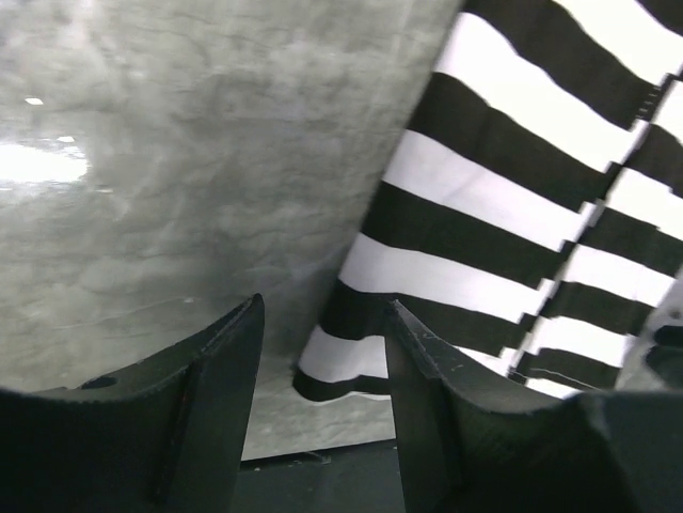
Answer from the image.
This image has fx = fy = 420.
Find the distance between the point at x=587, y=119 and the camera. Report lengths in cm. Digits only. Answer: 16.9
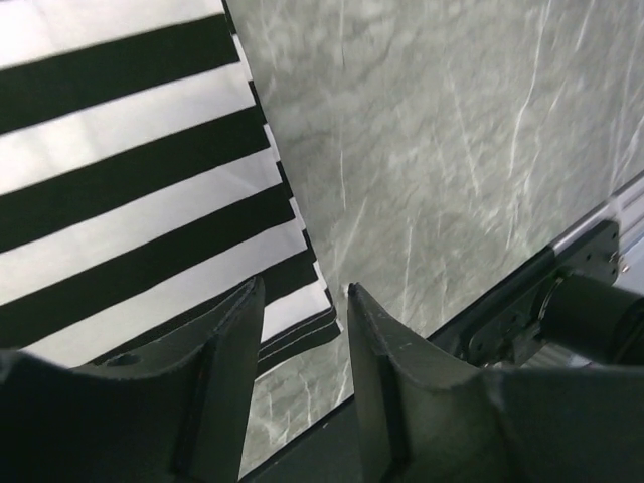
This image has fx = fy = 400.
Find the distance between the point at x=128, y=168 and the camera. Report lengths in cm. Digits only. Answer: 16.0
